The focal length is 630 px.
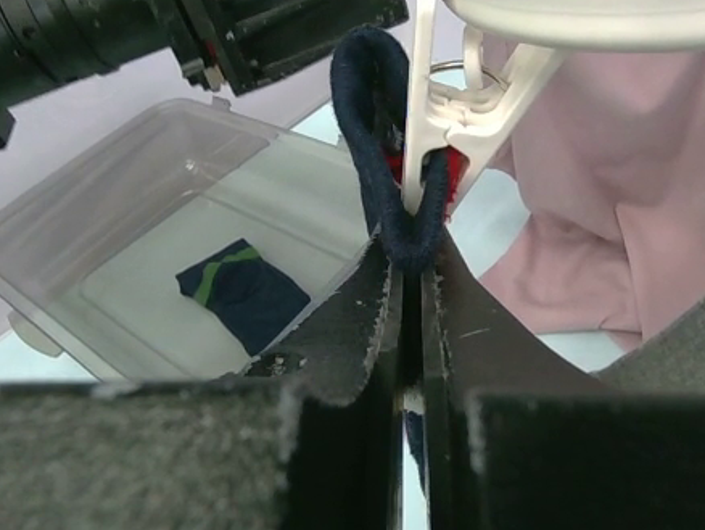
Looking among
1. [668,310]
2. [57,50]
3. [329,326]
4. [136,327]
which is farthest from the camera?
[136,327]

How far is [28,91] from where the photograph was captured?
0.28m

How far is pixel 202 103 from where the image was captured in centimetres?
81.6

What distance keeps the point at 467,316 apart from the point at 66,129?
2.484 feet

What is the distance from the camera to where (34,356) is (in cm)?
70.9

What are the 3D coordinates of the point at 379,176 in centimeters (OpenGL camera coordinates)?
(0.5, 1.9, -13.0)

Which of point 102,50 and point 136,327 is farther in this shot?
point 136,327

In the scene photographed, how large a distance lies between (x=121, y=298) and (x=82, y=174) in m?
0.15

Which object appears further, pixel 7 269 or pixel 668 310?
pixel 7 269

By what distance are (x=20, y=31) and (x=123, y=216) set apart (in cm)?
54.7

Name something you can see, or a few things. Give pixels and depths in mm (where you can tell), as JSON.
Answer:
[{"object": "dark navy sock", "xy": [382, 129], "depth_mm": 145}, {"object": "white clip", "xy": [483, 105]}]

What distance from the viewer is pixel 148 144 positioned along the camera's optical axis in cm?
79.3

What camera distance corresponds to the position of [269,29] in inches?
11.36

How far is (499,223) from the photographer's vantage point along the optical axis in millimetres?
702

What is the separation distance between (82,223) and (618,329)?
1.949 ft

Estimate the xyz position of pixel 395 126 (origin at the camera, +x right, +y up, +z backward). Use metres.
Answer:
(0.009, 0.033, -0.145)

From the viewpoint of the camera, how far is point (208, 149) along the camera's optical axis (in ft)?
2.70

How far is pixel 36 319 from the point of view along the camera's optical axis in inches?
28.89
